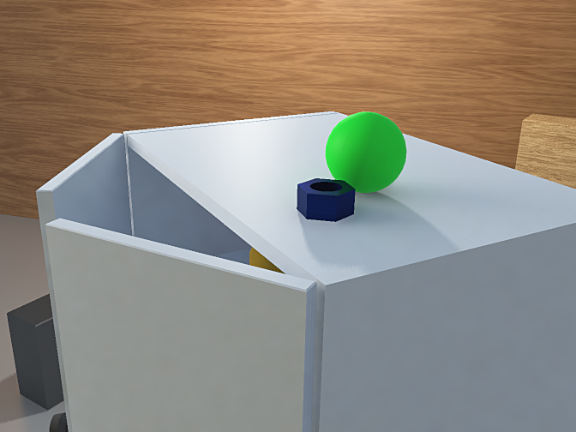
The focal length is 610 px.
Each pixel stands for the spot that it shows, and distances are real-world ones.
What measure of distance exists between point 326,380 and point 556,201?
0.850 ft

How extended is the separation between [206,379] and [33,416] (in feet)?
6.986

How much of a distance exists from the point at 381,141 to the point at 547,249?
14.5 centimetres

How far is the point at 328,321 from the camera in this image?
0.365m

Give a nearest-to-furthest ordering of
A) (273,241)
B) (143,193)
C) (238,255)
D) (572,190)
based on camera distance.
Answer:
(273,241) → (572,190) → (143,193) → (238,255)

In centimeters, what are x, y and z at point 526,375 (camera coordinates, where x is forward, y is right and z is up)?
(49.1, 19.1, -12.8)

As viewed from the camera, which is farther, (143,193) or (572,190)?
(143,193)

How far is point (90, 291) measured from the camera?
1.435ft

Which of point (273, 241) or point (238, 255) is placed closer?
point (273, 241)

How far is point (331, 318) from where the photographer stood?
36.5 cm

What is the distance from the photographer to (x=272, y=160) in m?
0.604

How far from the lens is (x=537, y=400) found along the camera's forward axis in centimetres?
51.1

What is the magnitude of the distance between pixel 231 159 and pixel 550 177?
2254 mm

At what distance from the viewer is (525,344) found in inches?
18.71

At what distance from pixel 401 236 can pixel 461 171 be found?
185 millimetres

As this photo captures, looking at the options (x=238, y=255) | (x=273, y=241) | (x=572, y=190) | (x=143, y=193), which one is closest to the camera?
(x=273, y=241)

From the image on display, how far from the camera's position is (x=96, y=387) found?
1.541ft

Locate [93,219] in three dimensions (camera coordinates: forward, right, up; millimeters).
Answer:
(609, -194, -3)

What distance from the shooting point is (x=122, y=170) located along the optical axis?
69.8cm

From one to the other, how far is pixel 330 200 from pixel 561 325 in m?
0.217

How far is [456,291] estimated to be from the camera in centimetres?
41.4

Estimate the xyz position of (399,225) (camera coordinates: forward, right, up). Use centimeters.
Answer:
(44.7, 8.1, -0.7)
